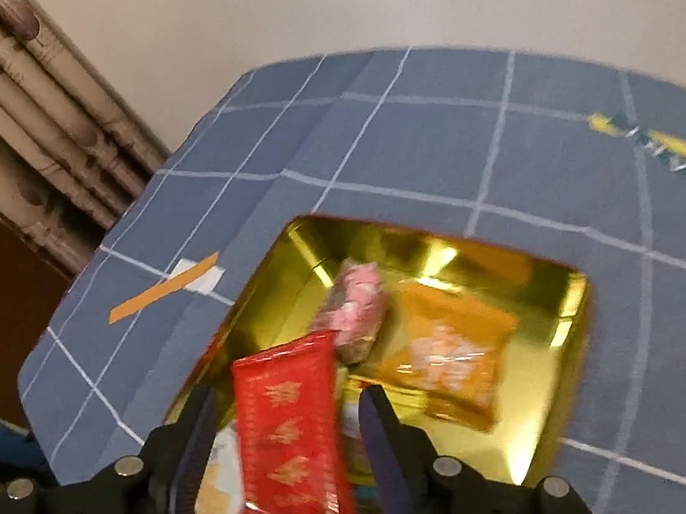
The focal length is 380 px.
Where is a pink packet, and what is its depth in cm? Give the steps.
Location: (359, 307)
Edge pixels: (328, 296), (381, 325)
Apparent span = sqrt((381 - 328)^2 + (325 - 296)^2) = 60 px
Actual span ≈ 3.4 cm
Depth = focal length * actual span / apparent span = 380 * 3.4 / 60 = 21.5 cm
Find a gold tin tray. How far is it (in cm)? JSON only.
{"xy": [566, 310], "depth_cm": 15.5}
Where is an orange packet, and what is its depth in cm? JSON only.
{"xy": [455, 353], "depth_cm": 16.0}
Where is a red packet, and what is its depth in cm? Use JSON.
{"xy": [294, 440], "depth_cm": 16.4}
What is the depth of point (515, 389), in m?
0.165
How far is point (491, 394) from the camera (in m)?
0.152
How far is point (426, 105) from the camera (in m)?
0.307
